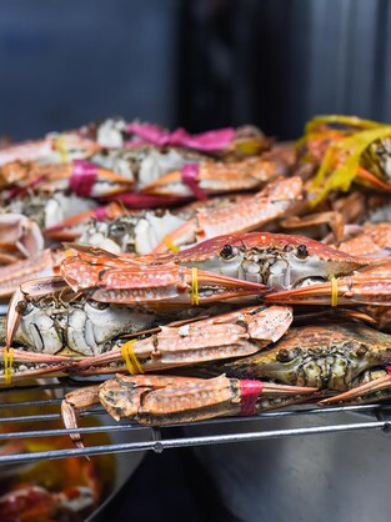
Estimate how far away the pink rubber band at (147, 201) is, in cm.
90.8
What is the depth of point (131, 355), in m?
0.67
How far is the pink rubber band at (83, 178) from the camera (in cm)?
90.5
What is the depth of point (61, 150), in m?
0.97
